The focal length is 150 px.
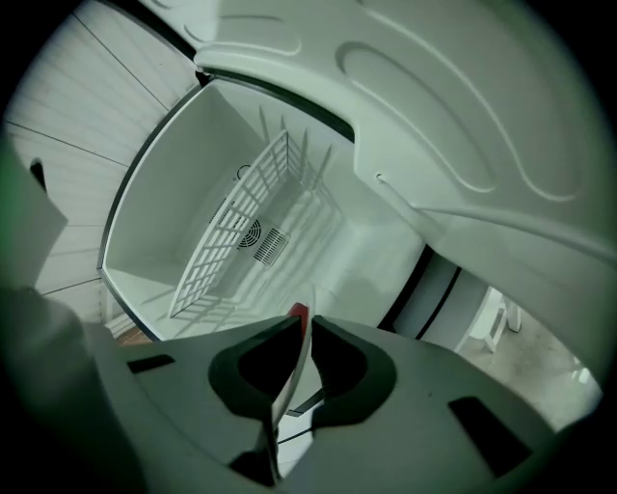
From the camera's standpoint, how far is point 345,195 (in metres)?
0.263

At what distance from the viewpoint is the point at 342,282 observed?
0.320 meters

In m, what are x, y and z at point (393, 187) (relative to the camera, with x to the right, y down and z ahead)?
(0.074, -0.047, 0.106)

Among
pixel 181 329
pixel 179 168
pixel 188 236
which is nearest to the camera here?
pixel 181 329

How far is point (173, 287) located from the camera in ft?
0.771

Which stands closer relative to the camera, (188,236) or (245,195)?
(245,195)

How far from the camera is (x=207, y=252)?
20.5cm

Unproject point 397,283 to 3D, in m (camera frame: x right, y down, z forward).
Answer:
(0.126, 0.054, 0.176)

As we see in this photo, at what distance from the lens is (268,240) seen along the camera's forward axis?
35.2cm

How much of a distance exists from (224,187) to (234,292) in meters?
0.273

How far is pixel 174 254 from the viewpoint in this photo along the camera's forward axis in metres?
0.294

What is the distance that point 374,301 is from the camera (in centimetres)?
19.4

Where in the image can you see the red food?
[299,312]

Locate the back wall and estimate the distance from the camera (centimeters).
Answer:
(257, 239), 34.1 centimeters

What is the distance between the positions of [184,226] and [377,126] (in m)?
0.402

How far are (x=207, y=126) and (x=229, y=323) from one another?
0.387 meters

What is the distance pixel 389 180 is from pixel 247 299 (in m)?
0.383

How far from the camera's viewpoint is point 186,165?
8.02 inches

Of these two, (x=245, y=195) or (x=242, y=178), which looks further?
(x=245, y=195)
